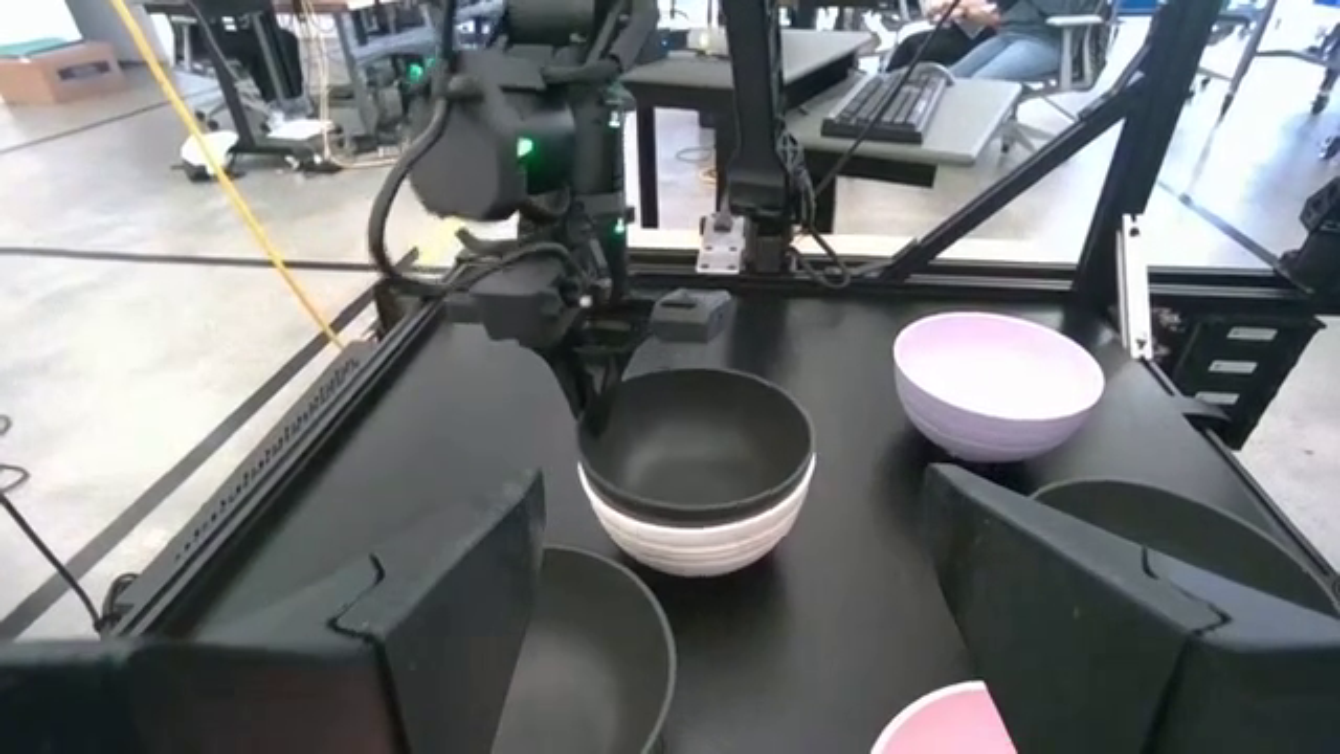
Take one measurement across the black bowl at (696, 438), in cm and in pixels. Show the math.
Physical size ≈ 15.1 cm
Edges: (581, 447), (813, 447)
Size in the image = 813 - 581 = 232 px
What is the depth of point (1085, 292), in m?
0.745
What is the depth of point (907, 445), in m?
0.553
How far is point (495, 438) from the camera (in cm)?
57.1
